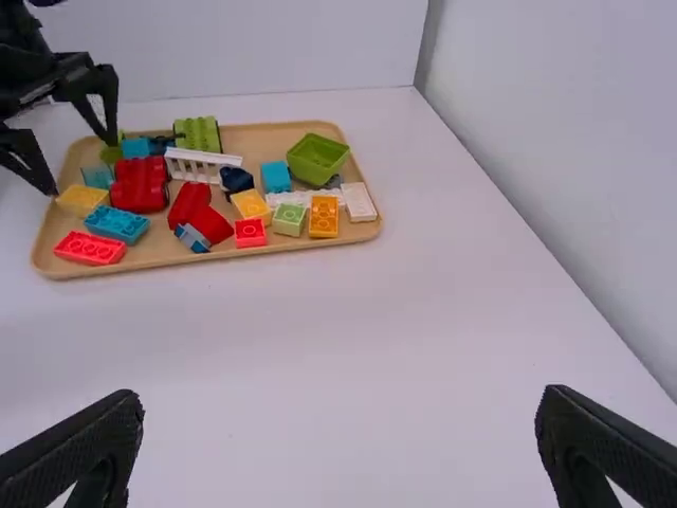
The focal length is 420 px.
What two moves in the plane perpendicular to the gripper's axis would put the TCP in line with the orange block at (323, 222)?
2.2cm to the left / 9.7cm down
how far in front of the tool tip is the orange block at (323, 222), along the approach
approximately 37.4cm
